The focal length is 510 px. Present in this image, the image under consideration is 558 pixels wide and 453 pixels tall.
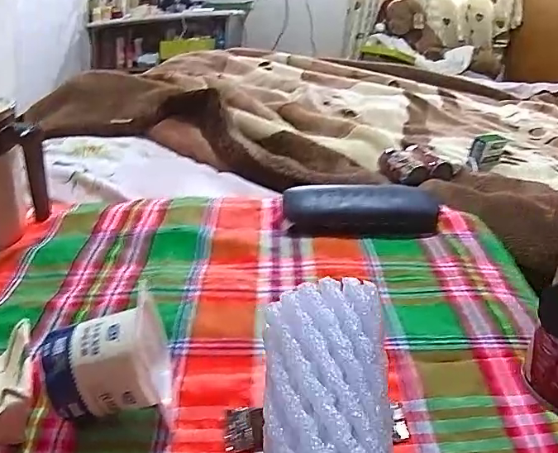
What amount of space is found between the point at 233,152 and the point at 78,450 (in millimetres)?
617

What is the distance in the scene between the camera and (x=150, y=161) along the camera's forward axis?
2.688 feet

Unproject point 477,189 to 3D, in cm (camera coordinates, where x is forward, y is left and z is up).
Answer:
(75.7, -30.6, 6.7)

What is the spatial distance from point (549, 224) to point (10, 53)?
72.74 inches

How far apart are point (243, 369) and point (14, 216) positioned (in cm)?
30.0

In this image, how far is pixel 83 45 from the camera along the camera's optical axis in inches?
88.94

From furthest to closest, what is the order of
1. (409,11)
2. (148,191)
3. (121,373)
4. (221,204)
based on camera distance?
(409,11)
(148,191)
(221,204)
(121,373)

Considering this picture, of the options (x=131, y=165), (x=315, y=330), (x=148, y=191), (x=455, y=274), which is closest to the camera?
(x=315, y=330)

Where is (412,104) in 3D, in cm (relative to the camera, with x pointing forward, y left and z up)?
(126.7, -33.3, 32.7)

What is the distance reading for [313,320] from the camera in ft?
0.420

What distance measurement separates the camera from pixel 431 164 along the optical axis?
805mm

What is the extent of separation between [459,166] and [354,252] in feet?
1.669

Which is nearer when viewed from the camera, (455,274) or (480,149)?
(455,274)

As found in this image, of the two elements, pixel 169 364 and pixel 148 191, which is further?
pixel 148 191

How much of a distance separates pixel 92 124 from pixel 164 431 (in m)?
0.794

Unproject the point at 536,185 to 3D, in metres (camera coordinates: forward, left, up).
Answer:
(0.803, -0.438, 0.089)

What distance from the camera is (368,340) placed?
0.410 ft

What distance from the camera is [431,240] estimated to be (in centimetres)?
44.0

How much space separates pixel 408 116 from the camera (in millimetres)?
1182

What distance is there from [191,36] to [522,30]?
1.663 metres

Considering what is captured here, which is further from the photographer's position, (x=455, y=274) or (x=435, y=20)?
(x=435, y=20)

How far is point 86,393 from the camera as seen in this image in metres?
0.227

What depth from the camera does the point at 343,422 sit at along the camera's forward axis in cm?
10.6
